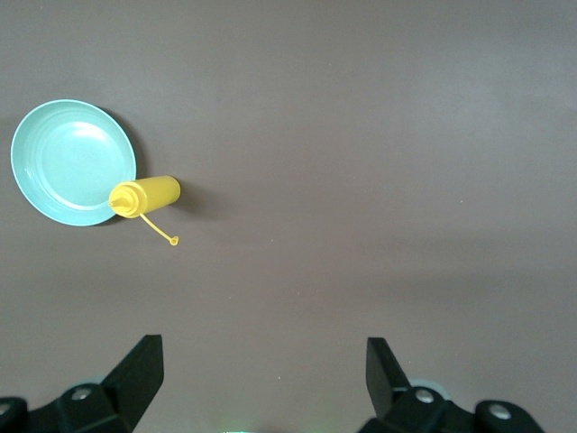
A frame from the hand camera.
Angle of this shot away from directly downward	10 degrees
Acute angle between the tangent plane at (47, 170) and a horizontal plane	4 degrees
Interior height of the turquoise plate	17 millimetres
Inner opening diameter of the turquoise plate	183 millimetres
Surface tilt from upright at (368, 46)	90 degrees
